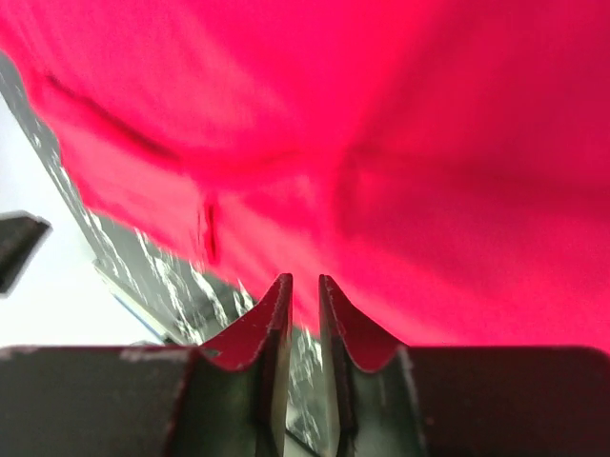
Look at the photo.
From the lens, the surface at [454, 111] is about 10.3cm away.
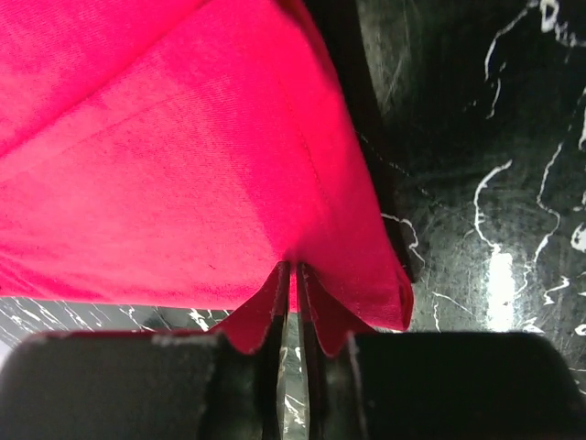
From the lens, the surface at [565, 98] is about 7.7cm away.
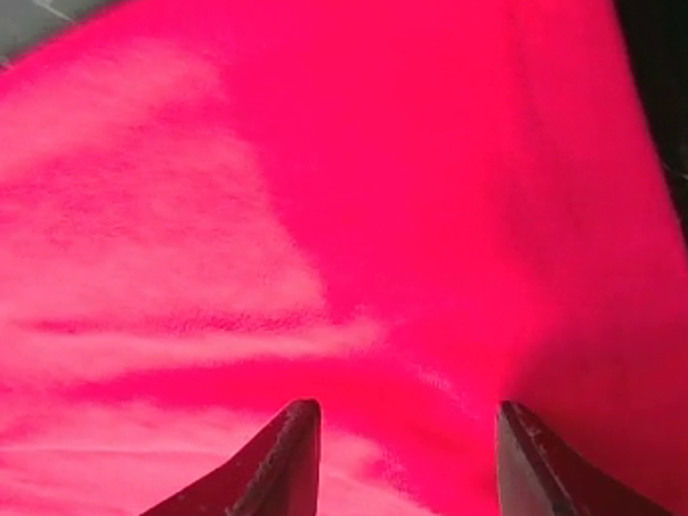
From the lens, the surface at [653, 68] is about 11.0cm away.
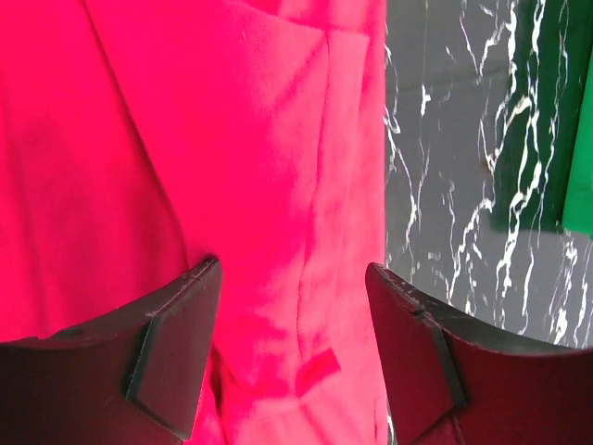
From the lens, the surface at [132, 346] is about 7.2cm away.
